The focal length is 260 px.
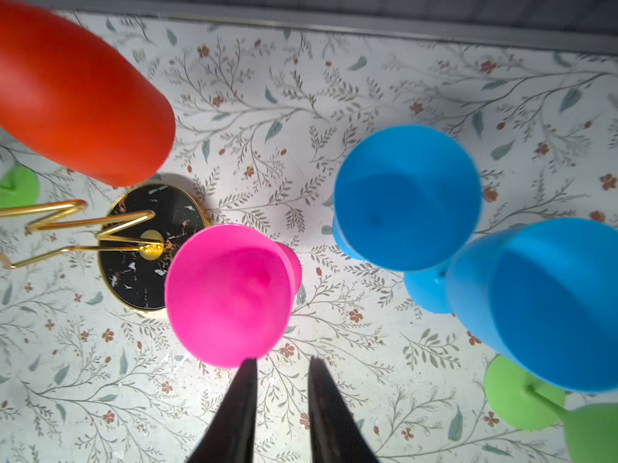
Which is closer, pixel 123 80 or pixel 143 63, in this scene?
pixel 123 80

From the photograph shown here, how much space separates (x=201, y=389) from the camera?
0.32 m

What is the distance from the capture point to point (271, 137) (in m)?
0.34

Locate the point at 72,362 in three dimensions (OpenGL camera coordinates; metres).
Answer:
(-0.321, -0.167, -0.325)

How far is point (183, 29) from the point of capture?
0.36 m

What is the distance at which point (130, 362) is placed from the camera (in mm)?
321

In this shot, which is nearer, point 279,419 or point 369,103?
point 279,419

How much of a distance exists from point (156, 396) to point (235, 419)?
34.7cm

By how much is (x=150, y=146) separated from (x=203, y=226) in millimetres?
150

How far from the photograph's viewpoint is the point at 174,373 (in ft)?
1.04

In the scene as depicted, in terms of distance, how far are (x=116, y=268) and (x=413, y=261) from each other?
0.34 m

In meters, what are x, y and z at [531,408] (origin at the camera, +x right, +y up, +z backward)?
(0.227, -0.171, -0.296)

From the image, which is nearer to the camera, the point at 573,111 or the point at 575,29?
the point at 573,111

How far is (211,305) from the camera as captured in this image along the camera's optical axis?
19.9 centimetres

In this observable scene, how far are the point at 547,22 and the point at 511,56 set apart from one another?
0.220 ft

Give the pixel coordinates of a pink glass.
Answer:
[228,297]

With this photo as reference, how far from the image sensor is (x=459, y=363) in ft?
1.00

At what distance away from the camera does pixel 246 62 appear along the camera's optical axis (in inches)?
13.68
